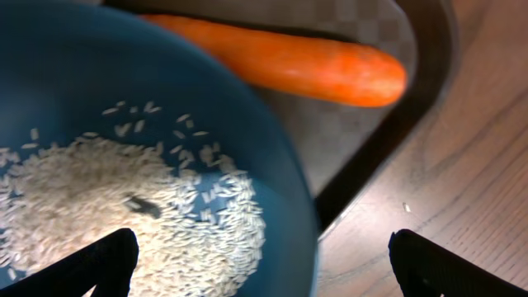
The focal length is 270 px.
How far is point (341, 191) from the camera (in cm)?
16.0
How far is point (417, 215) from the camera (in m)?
0.174
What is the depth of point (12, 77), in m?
0.116
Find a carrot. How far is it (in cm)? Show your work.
Position in the image: (325, 69)
Edge pixels: (267, 86), (276, 33)
Apparent span = sqrt((276 - 267)^2 + (86 - 33)^2) = 54 px
Real span ≈ 2.6 cm
Depth = focal length * real span / apparent span = 270 * 2.6 / 54 = 13.0 cm
